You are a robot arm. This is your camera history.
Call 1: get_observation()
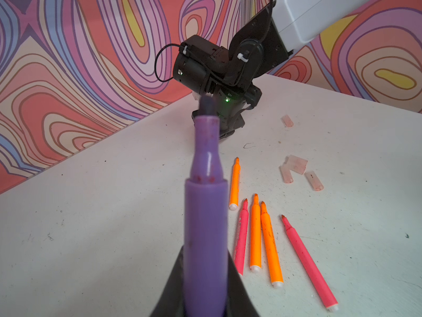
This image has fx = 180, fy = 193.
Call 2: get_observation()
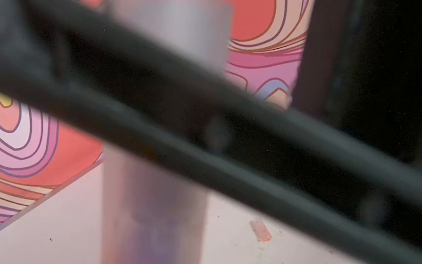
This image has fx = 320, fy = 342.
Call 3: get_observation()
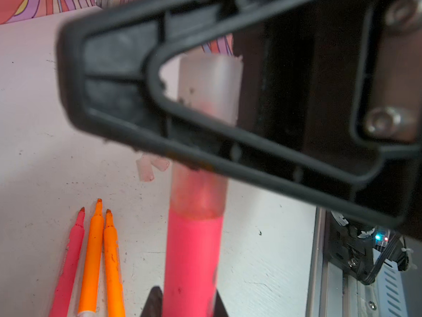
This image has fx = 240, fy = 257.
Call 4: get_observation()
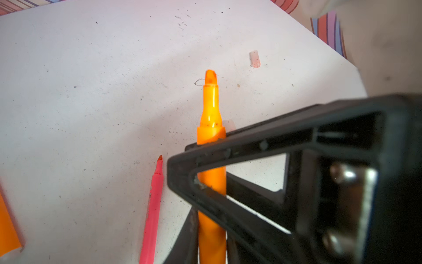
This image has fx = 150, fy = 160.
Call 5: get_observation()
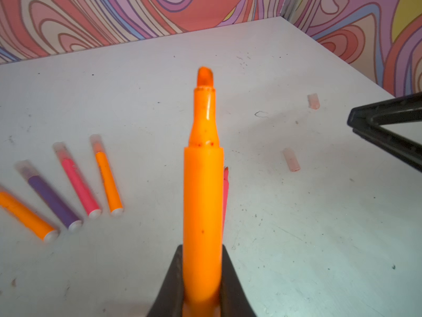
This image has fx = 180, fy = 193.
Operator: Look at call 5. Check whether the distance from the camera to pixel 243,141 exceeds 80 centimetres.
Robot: no
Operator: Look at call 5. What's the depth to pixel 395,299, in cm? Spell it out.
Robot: twenty-five centimetres
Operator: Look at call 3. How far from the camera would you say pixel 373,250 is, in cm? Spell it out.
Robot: forty centimetres
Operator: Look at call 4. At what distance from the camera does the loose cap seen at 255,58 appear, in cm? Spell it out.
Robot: thirty-three centimetres
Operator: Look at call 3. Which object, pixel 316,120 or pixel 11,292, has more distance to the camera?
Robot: pixel 11,292
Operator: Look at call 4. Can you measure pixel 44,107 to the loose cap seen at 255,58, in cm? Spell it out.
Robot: thirty-eight centimetres
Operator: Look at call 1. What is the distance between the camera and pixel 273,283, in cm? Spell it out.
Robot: twenty-five centimetres
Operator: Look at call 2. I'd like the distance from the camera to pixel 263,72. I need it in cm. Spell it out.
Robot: seventy-eight centimetres
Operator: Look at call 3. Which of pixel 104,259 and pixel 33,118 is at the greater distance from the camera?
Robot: pixel 33,118
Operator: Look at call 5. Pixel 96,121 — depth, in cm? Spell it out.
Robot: thirty centimetres
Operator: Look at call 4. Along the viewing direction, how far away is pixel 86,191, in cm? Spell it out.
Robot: nineteen centimetres
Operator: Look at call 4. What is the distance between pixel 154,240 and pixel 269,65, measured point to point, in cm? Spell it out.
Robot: thirty-seven centimetres
